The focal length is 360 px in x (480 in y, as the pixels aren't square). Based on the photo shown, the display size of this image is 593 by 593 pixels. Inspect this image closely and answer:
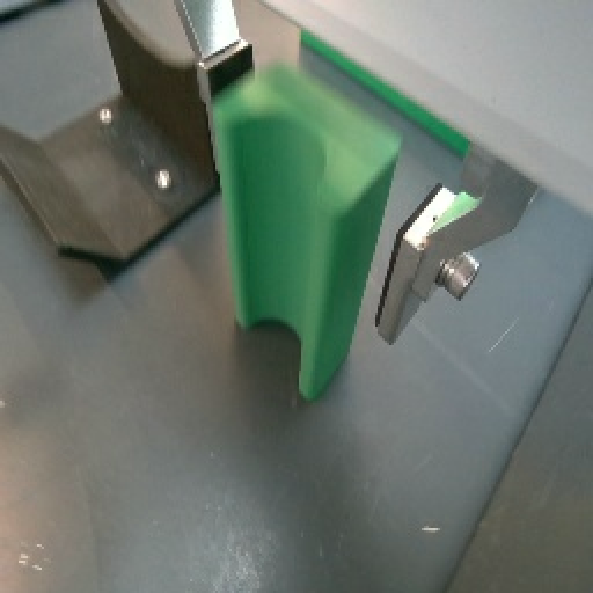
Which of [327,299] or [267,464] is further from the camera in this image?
[267,464]

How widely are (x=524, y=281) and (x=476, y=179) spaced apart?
16.7 centimetres

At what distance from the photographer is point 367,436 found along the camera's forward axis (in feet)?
0.588

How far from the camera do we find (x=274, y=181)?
14.5cm

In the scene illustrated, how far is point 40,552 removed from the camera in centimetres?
15.3

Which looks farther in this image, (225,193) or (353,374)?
(353,374)

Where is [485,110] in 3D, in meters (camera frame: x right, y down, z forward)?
(0.036, -0.026, 0.066)

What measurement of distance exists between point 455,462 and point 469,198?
116mm

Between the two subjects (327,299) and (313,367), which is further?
(313,367)

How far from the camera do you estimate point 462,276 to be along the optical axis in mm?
106

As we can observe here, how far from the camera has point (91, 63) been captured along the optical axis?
324 millimetres

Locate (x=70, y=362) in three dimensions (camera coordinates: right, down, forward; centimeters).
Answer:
(-11.7, 2.6, 19.2)

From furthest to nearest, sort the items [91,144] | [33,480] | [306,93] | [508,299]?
[91,144] → [508,299] → [33,480] → [306,93]

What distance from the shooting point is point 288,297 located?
0.188 metres

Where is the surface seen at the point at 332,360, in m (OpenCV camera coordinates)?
(0.021, 0.023, 0.178)

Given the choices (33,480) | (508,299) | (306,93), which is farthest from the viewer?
(508,299)

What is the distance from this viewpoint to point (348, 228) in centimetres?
11.4

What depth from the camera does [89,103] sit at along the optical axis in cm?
29.6

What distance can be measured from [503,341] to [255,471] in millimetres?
149

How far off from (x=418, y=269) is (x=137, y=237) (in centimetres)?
17.6

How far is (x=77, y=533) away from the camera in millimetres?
156

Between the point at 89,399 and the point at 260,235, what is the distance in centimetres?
10.9

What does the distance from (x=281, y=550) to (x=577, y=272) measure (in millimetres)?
224
